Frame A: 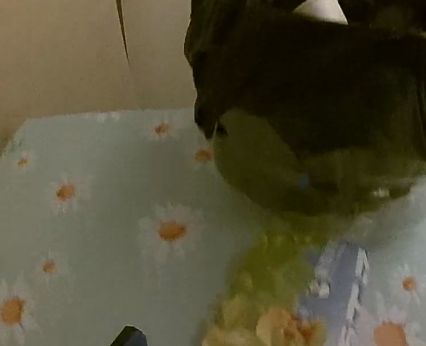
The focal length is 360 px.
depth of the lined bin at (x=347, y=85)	16 centimeters
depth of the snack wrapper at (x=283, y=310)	20 centimeters
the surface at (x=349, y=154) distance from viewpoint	19 centimeters
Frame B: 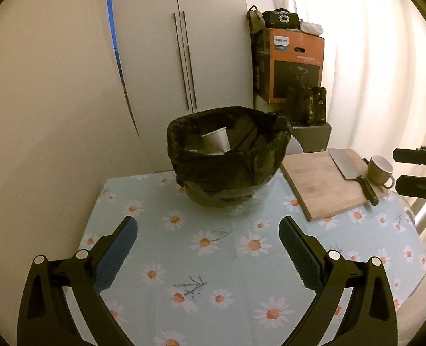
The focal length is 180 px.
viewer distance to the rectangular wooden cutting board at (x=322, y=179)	44 centimeters
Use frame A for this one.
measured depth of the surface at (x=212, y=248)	28 centimeters
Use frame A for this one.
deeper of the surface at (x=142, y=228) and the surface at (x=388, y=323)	The surface at (x=142, y=228)
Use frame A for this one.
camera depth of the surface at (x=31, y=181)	37 centimeters
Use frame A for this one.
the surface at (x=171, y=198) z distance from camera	33 centimeters
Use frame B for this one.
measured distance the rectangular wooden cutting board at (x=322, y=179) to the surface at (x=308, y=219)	15 centimeters
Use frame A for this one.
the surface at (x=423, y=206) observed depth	24 centimeters
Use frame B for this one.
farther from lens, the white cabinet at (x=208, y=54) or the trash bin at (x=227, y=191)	The white cabinet
